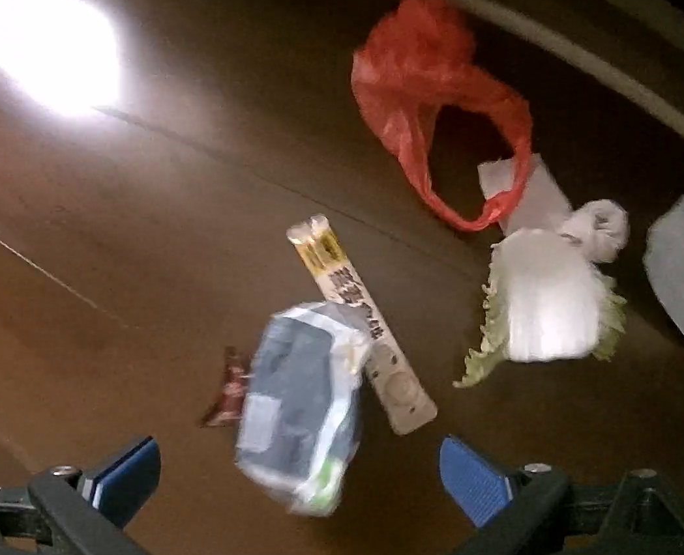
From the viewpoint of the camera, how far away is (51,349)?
34.9cm

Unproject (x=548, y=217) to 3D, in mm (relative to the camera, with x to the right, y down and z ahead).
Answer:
(137, -42, 309)

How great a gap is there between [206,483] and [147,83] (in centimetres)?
33.7

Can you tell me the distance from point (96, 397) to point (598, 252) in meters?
0.371

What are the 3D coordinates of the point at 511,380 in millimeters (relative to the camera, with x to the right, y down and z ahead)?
(108, 63, 294)

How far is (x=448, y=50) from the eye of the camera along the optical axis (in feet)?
1.082

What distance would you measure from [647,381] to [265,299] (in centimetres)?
26.5

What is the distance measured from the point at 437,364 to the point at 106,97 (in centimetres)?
36.9

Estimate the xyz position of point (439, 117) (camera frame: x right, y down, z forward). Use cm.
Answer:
(7.1, -11.7, 34.2)

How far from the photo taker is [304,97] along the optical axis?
35.9cm

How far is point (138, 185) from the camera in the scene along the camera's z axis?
36.7 cm

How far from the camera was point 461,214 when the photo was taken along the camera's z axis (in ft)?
1.061

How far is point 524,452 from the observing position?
11.09 inches

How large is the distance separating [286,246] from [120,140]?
0.186 metres

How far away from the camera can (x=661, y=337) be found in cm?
28.5

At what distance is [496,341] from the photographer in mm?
295

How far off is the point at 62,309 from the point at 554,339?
0.367 metres

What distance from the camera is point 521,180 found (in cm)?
31.1
